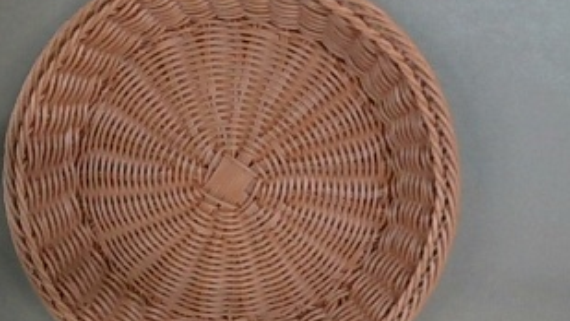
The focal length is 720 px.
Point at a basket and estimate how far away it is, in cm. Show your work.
Position in the image: (229, 178)
Opposite edges: (50, 42), (413, 315)
Span in pixels = √((413 − 50)² + (315 − 42)²) = 454 px
True span ≈ 29.3 cm
Distance from the camera = focal length × true span ÷ span in pixels = 720 × 29.3 ÷ 454 = 46.5 cm
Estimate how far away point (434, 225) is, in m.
0.46
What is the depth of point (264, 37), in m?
0.48
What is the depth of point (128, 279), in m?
0.52
